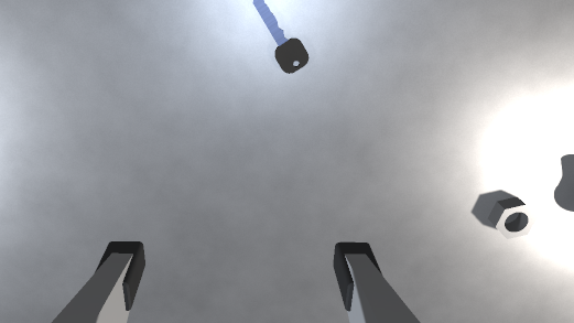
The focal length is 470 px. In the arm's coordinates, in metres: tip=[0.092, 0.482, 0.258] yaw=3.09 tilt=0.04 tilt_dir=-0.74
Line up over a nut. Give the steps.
Nut: pixel (518, 224)
Spot straight below the gripper: (252, 89)
Error right in the picture ≈ 0.200 m
Error up in the picture ≈ -0.095 m
Picture right, in the arm's axes = (cos(yaw), sin(yaw)) = (cos(3.09), sin(3.09)) = (-0.999, 0.052)
Picture up, in the arm's axes = (-sin(yaw), cos(yaw)) = (-0.052, -0.999)
Move = error right × picture right + error up × picture up = 0.200 × (-0.999, 0.052) + (-0.095) × (-0.052, -0.999) = (-0.195, 0.105) m
Goal = tip + move = (0.092, 0.482) + (-0.195, 0.105) = (-0.103, 0.587) m
Distance to move = √((-0.195)² + 0.105²) = 0.221 m
Lined up already (within 0.02 m)? 0.221 ≥ 0.02, so no
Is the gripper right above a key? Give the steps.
Key: pixel (284, 45)
Spot straight below the gripper: (252, 89)
Error right in the picture ≈ 0.021 m
Error up in the picture ≈ 0.029 m
Picture right, in the arm's axes = (cos(yaw), sin(yaw)) = (cos(3.09), sin(3.09)) = (-0.999, 0.052)
Picture up, in the arm's axes = (-sin(yaw), cos(yaw)) = (-0.052, -0.999)
Move = error right × picture right + error up × picture up = 0.021 × (-0.999, 0.052) + 0.029 × (-0.052, -0.999) = (-0.022, -0.028) m
Goal = tip + move = (0.092, 0.482) + (-0.022, -0.028) = (0.070, 0.454) m
Distance to move = √((-0.022)² + (-0.028)²) = 0.036 m
Lined up (within 0.02 m)? 0.036 ≥ 0.02, so no
